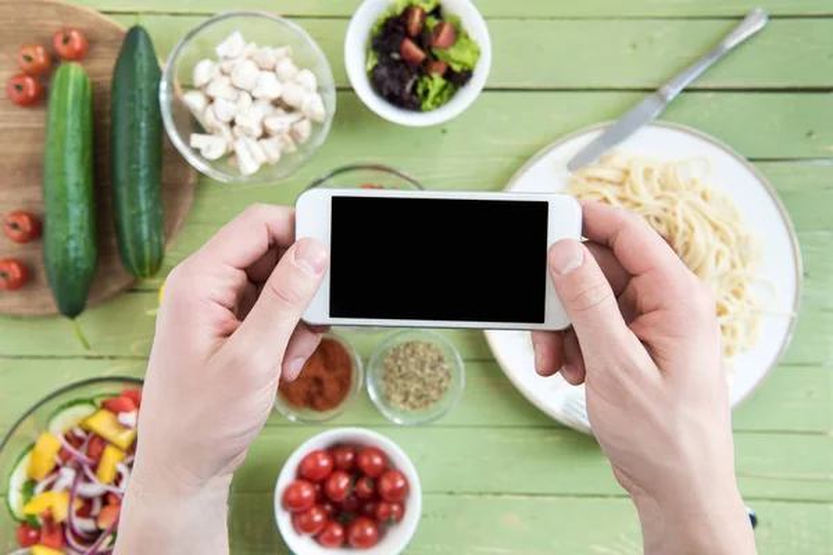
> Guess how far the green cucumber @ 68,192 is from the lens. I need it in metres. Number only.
0.807
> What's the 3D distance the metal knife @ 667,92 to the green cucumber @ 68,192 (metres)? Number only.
0.503
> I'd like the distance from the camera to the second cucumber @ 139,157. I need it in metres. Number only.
0.812
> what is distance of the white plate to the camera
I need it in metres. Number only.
0.837
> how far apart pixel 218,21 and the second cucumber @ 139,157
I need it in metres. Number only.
0.135
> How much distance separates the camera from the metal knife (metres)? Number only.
0.837
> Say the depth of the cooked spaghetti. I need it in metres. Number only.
0.832
